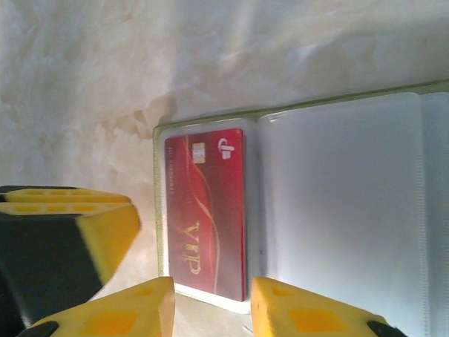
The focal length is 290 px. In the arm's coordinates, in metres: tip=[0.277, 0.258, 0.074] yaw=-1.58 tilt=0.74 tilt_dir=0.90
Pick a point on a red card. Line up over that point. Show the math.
Red card: pixel (204, 162)
Spot straight below the gripper: (280, 253)
Gap right in the picture: about -0.039 m
Gap up in the picture: about 0.044 m
Picture right, in the arm's axes = (cos(yaw), sin(yaw)) = (cos(-1.58), sin(-1.58)) = (-0.009, -1.000)
Picture up, in the arm's axes = (-sin(yaw), cos(yaw)) = (1.000, -0.009)
Move = gap right * picture right + gap up * picture up = -0.039 * (-0.009, -1.000) + 0.044 * (1.000, -0.009) = (0.044, 0.039) m
Target = tip + move = (0.277, 0.258) + (0.044, 0.039) = (0.321, 0.297) m
Distance to move = sqrt(0.044^2 + 0.039^2) = 0.059 m
Lined up to begin with (within 0.02 m)? 0.059 >= 0.02, so no
